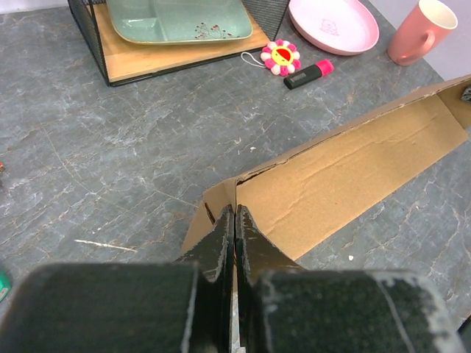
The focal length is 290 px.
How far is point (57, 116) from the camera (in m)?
0.373
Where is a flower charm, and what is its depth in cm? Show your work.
Pixel: (280, 55)
Edges: (271, 42), (291, 73)
Size in the image = √((291 - 271)² + (73 - 42)²) = 37 px
True size ≈ 6.7 cm
Depth = focal length × true size / size in the image = 290 × 6.7 / 37 = 52.5 cm
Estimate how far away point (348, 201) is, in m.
0.222
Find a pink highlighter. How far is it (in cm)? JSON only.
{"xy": [321, 69], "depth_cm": 51.2}
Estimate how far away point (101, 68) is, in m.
0.393
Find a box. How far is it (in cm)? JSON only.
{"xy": [319, 185], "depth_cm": 22.0}
